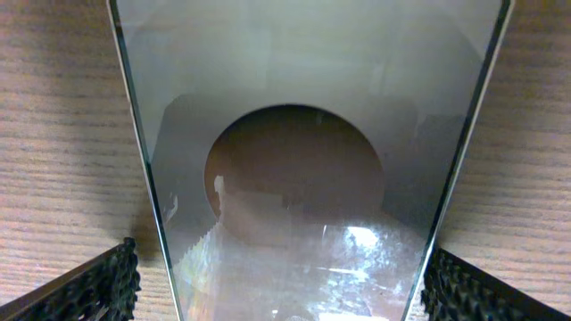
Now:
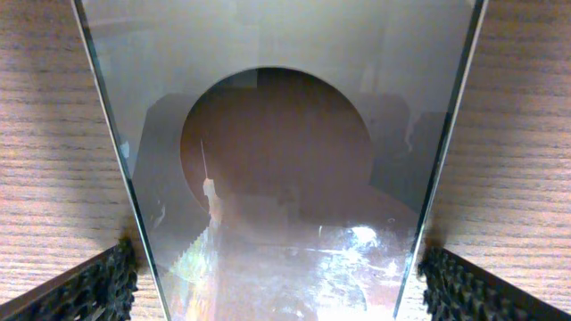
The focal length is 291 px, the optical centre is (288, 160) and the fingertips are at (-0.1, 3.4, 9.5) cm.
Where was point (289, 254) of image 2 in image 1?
[300, 271]
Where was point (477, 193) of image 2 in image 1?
[477, 200]
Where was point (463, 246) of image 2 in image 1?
[460, 247]
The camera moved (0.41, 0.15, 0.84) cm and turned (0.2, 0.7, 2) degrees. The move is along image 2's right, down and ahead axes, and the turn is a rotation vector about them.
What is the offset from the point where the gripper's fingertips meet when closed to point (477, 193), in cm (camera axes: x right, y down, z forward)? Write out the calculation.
Same point in image 1: (477, 200)
Lens distortion: small
Corrected for the turn = (477, 200) rotated by (-0.2, -0.7, -2) degrees = (473, 194)
Disparity in x = 473 − 477 = -4 px, too small to triangulate
Estimated depth ≈ 8.5 cm
Right of the camera = (x − centre x) × depth ÷ focal length = (477 − 288) × 8.5 ÷ 291 = 5.5 cm
Down from the camera = (y − centre y) × depth ÷ focal length = (193 − 160) × 8.5 ÷ 291 = 1.0 cm
Offset = (right, down, depth) − fingertips = (5.5, 1.0, 8.5) − (-0.1, 3.4, 9.5) = (5.6, -2.4, -1.0) cm
If I closed now, would that point be between the fingertips? no
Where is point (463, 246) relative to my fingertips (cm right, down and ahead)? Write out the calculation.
Same point in image 1: (460, 247)
Lens distortion: small
Corrected for the turn = (460, 247) rotated by (-0.2, -0.7, -2) degrees = (458, 242)
Disparity in x = 458 − 463 = -5 px, too small to triangulate
Estimated depth ≈ 9.4 cm
Right of the camera = (x − centre x) × depth ÷ focal length = (463 − 288) × 9.4 ÷ 291 = 5.7 cm
Down from the camera = (y − centre y) × depth ÷ focal length = (246 − 160) × 9.4 ÷ 291 = 2.8 cm
Offset = (right, down, depth) − fingertips = (5.7, 2.8, 9.4) − (-0.1, 3.4, 9.5) = (5.8, -0.6, -0.1) cm
If I closed now, would that point be between the fingertips? no
